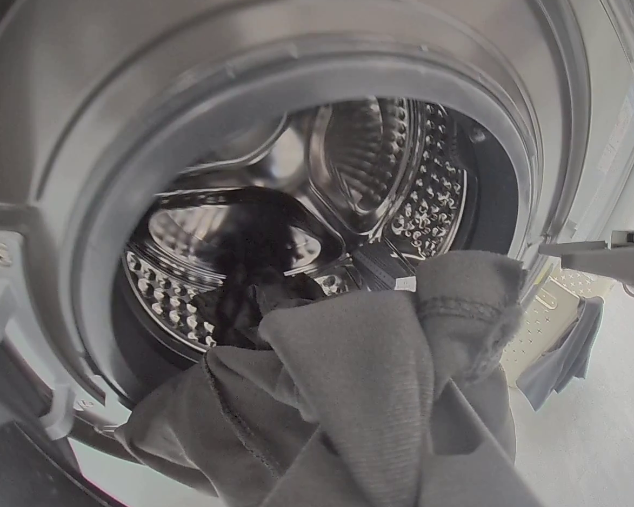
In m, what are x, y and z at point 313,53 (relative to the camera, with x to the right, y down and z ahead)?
(-0.005, -0.064, 0.079)

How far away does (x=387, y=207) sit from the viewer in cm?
52.4

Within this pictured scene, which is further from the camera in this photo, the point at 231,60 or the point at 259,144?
the point at 259,144

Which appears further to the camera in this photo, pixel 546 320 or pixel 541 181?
pixel 546 320

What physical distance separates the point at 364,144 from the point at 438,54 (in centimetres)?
36.1

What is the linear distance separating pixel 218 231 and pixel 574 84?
0.484 m

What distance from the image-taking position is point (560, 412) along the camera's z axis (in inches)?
21.93

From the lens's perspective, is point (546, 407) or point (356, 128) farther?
point (546, 407)

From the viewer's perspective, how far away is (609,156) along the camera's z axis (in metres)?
0.182

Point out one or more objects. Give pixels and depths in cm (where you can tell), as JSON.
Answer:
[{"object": "garment", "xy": [374, 393]}, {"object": "dark cloth", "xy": [562, 352], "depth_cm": 45.3}]

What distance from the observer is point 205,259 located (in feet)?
1.586

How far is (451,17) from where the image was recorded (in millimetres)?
81

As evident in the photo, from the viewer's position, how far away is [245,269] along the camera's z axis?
493mm

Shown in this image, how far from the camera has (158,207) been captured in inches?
15.68

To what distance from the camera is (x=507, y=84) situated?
0.108 metres

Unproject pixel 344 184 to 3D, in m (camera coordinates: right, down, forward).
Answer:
(0.044, -0.116, 0.463)

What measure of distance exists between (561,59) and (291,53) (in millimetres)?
165
